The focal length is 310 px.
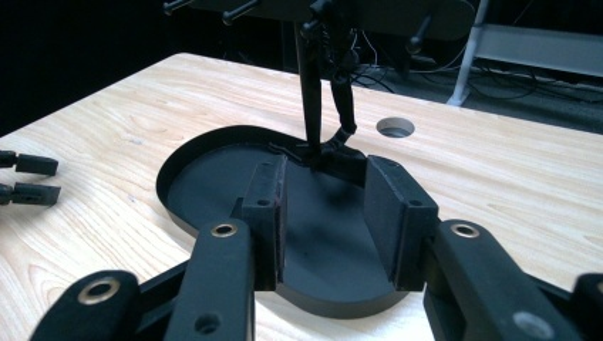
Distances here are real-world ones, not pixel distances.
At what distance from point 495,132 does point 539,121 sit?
4.308 ft

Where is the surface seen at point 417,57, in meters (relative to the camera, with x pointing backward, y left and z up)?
(-1.953, -0.739, 0.716)

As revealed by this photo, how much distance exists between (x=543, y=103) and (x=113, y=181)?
71.56 inches

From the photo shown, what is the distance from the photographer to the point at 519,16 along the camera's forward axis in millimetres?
1413

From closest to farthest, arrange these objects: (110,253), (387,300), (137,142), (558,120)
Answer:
(387,300) < (110,253) < (137,142) < (558,120)

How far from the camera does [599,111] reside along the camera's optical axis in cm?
139.2

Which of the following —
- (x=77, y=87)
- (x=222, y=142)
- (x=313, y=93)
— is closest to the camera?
(x=313, y=93)

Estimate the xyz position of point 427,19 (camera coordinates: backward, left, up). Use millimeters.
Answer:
(-190, -78, 94)

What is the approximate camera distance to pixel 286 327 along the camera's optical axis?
0.236 meters

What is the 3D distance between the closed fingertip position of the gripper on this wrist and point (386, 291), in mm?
173

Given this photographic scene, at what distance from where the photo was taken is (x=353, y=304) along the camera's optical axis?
216 millimetres

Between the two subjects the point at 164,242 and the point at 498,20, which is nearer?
the point at 164,242

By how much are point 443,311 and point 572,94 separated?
6.528 ft

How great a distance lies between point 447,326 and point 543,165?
0.361 m

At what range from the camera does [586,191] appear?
0.997 ft

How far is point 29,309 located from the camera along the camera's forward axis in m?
0.268

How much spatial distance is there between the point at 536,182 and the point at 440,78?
1.630m

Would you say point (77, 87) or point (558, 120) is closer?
point (77, 87)

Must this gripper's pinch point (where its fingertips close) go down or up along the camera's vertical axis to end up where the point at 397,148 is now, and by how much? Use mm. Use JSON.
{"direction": "up", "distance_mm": 33}

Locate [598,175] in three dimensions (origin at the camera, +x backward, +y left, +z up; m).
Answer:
(-0.318, -0.307, -0.005)

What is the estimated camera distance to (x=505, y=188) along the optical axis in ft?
1.040

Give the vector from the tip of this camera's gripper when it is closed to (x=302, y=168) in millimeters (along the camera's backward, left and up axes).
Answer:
(-253, 7, 9)

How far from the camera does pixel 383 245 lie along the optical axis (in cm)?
8.7

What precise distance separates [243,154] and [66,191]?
0.226 meters

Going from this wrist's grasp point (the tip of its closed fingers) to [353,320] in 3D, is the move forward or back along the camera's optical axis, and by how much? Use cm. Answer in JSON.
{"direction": "forward", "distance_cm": 12.3}

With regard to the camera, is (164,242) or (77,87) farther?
(77,87)

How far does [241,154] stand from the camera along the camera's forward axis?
39.7 cm
